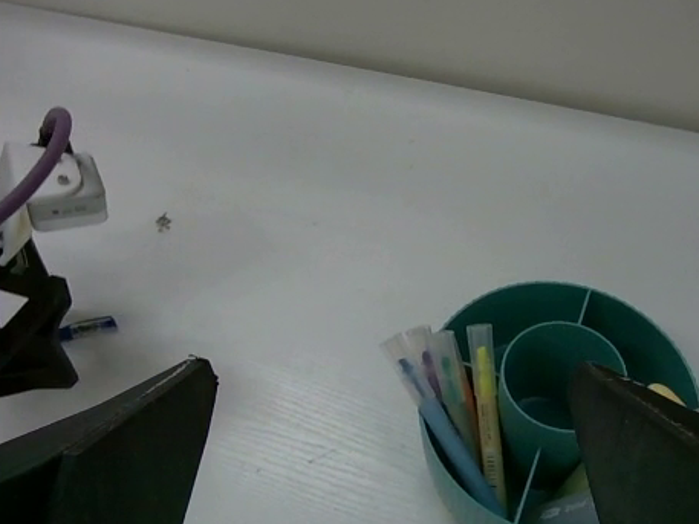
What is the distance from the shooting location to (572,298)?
0.35 meters

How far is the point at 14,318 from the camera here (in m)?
0.41

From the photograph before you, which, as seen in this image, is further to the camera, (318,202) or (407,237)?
(318,202)

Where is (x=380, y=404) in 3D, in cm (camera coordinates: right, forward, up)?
(2.2, 42.0, -10.0)

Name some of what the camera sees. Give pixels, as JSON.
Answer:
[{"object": "teal container", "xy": [516, 521]}]

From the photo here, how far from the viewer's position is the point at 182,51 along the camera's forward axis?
726 millimetres

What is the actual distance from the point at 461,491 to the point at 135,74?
0.61 m

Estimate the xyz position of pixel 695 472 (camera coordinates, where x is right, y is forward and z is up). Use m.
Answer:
(0.050, 0.083, -0.031)

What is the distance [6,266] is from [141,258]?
0.509ft

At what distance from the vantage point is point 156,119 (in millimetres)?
653

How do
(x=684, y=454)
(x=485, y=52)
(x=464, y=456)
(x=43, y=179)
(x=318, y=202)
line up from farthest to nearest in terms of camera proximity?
(x=485, y=52) > (x=318, y=202) > (x=43, y=179) > (x=464, y=456) > (x=684, y=454)

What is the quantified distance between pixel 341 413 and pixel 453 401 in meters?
0.13

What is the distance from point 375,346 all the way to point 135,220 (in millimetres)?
263

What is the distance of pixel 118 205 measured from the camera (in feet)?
1.91

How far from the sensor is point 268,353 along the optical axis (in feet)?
1.50

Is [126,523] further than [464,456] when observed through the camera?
No

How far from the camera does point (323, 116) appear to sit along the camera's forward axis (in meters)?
0.62

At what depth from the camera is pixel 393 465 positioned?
392 millimetres
